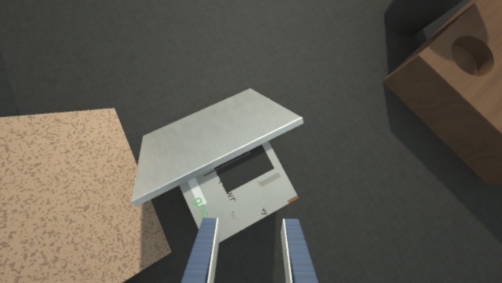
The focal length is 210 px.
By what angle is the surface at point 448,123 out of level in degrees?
90 deg
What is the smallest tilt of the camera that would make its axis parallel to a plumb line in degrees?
13 deg
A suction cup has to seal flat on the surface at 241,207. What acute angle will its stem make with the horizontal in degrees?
90 deg
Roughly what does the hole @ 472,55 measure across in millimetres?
42 mm
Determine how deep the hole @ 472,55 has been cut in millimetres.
14 mm
